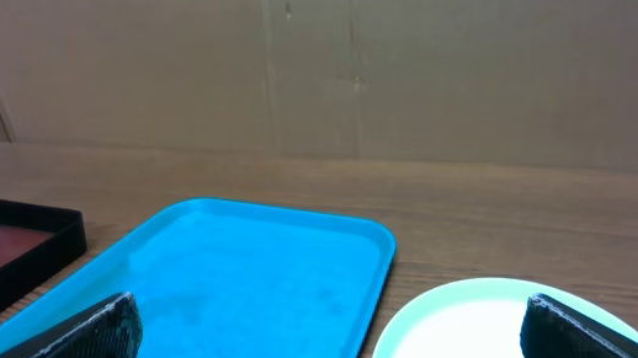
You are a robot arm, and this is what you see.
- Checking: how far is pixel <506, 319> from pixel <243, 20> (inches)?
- About 22 in.
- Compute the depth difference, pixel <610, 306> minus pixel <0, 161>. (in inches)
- About -18 in.
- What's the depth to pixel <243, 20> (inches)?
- About 25 in.
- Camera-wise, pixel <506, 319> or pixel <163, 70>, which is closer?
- Pixel <506, 319>.
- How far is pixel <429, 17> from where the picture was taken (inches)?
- About 22 in.
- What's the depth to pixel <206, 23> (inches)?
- About 26 in.
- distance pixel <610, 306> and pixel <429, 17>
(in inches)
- About 16 in.
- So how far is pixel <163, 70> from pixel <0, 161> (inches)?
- About 16 in.
